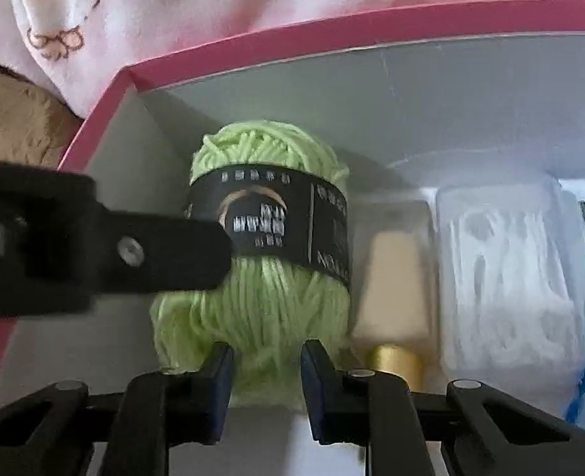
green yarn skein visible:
YES
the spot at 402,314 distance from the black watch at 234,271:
not in this picture
